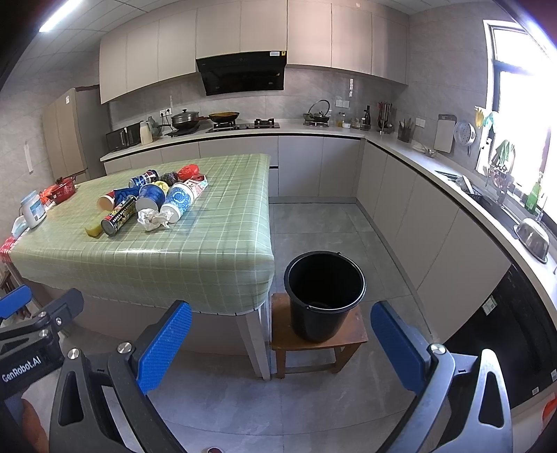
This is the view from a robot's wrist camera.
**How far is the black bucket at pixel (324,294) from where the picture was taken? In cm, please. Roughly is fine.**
76 cm.

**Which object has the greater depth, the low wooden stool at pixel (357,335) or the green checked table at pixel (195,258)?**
The low wooden stool.

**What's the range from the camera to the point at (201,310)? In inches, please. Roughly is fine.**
18 in.

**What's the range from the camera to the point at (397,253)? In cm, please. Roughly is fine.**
150 cm.

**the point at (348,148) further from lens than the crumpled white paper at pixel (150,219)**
Yes.

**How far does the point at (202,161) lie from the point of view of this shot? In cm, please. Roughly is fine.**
85 cm.

